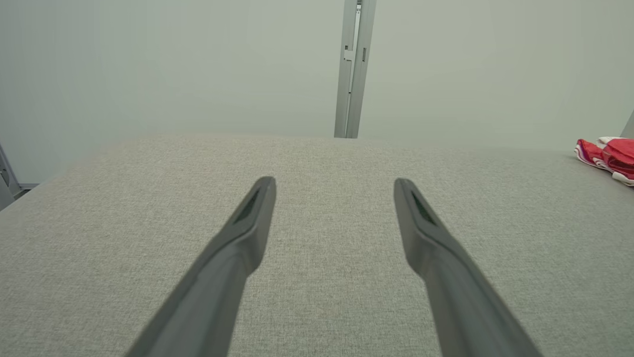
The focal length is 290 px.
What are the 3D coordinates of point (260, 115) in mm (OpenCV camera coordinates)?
(-164, -184, 837)

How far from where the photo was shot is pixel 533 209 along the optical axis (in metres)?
0.347

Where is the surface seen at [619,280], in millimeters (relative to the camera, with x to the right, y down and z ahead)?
(297, 100, 260)

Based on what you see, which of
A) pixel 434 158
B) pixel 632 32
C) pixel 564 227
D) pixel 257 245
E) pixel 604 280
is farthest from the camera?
pixel 632 32

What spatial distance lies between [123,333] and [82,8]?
0.830 m

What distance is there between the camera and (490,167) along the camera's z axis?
0.445 metres

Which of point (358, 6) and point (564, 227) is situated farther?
point (358, 6)

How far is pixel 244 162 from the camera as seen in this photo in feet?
1.381

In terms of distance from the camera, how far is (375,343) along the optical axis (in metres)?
0.210

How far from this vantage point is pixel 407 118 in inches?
34.01

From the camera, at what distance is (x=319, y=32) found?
734 mm

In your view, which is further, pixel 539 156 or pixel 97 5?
pixel 97 5

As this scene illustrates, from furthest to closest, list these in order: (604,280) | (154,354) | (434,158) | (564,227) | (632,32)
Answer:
(632,32)
(434,158)
(564,227)
(604,280)
(154,354)

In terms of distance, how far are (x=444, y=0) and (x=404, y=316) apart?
79.0cm

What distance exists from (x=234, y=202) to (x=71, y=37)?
2.475ft

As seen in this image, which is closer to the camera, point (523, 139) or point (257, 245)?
point (257, 245)

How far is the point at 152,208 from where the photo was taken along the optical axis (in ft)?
1.052

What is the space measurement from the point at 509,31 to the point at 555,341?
0.833 metres

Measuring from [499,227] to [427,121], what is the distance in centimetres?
62.0

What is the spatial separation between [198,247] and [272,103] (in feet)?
2.019

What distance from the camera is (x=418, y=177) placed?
0.399 m

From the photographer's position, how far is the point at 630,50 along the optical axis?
783 millimetres

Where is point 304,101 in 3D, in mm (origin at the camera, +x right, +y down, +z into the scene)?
(-34, -224, 822)
